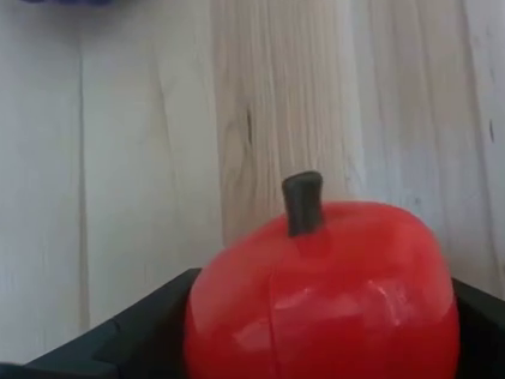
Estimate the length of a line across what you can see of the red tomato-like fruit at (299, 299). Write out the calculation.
Physical size ≈ 4.9 cm
Edges: (190, 299), (454, 299)
Size in pixels = 454 − 190 = 264 px
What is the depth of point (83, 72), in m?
0.13
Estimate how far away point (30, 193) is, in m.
0.12
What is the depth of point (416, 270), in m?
0.07
